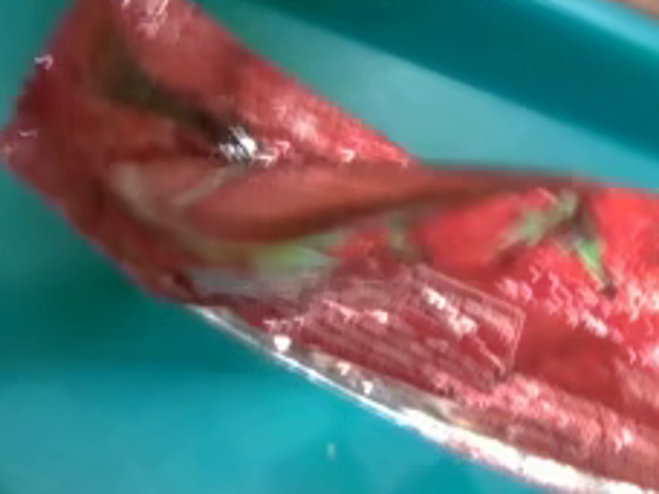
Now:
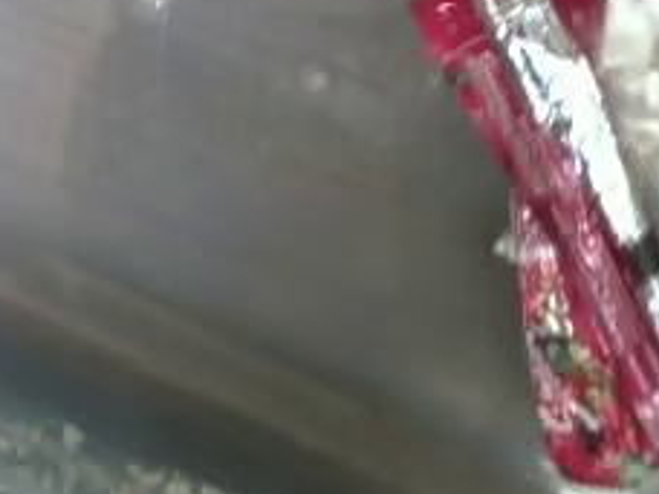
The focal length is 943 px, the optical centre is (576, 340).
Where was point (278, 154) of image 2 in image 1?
out of view
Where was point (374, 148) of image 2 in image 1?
out of view
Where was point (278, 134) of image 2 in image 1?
out of view
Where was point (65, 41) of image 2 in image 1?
out of view
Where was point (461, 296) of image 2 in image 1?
out of view
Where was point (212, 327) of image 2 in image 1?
out of view
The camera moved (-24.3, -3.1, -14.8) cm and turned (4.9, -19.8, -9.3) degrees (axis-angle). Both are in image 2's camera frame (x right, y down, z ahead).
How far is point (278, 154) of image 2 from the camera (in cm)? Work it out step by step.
Match in image 1: out of view, so can't triangulate
Depth ~ 26.8 cm
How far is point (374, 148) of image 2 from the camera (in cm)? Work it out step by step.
Match in image 1: out of view, so can't triangulate
Depth ~ 26.7 cm
